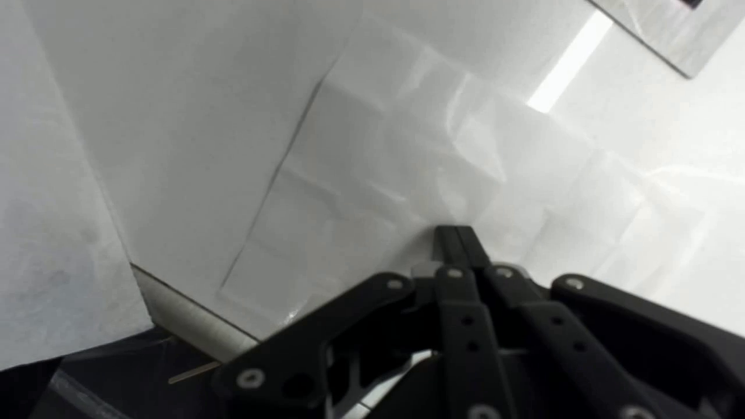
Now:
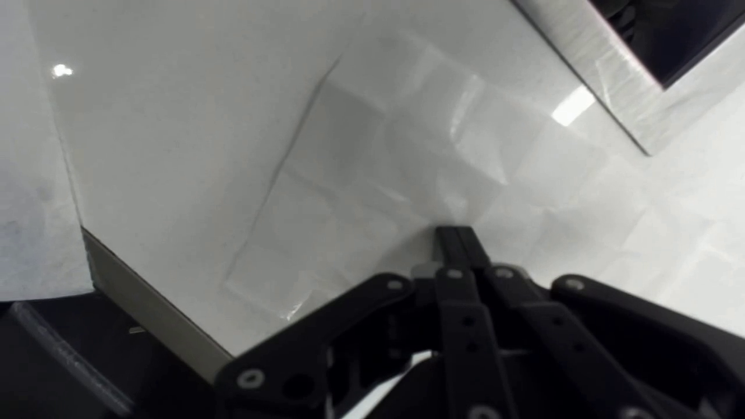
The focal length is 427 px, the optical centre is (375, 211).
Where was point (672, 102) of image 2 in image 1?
[704, 19]
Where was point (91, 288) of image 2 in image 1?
[150, 324]
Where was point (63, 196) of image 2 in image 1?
[108, 235]
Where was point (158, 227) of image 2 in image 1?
[209, 248]
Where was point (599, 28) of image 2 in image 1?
out of view
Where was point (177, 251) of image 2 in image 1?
[232, 268]
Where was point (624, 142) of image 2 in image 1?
[663, 69]
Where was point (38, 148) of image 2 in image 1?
[76, 190]
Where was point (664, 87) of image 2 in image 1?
[693, 6]
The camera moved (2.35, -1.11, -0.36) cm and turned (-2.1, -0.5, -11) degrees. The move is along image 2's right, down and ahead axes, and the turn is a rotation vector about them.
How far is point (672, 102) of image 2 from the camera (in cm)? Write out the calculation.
Same point in image 1: (704, 19)
Lens distortion: small
Corrected for the turn = (704, 19) rotated by (2.1, 0.5, 11) degrees = (748, 67)
Shift in x = 748 − 672 = 76 px
Pixels from centre = 748 − 375 = 373 px
Depth = (focal length × move right − pixels from centre × move ahead) ÷ shift = (427 × 2.35 − 373 × (-0.36)) ÷ 76 = (1003.45 − (-134.28)) ÷ 76 = 1137.73 ÷ 76 = 15.0 cm
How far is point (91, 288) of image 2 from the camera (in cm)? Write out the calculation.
Same point in image 1: (150, 324)
Lens distortion: small
Corrected for the turn = (150, 324) rotated by (2.1, 0.5, 11) degrees = (141, 263)
Shift in x = 141 − 91 = 50 px
Pixels from centre = 141 − 375 = -234 px
Depth = (focal length × move right − pixels from centre × move ahead) ÷ shift = (427 × 2.35 − (-234) × (-0.36)) ÷ 50 = (1003.45 − 84.24) ÷ 50 = 919.21 ÷ 50 = 18.4 cm
